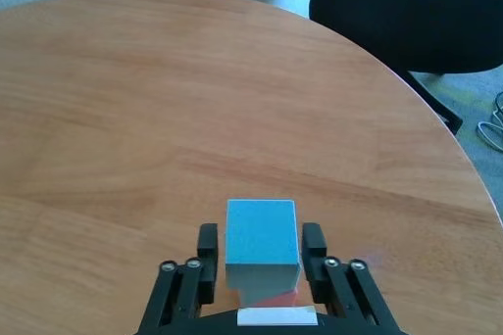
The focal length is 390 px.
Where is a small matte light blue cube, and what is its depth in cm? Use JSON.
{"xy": [262, 233], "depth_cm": 16.2}
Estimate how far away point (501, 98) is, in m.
1.381
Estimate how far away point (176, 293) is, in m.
0.137
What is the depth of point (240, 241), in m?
0.159
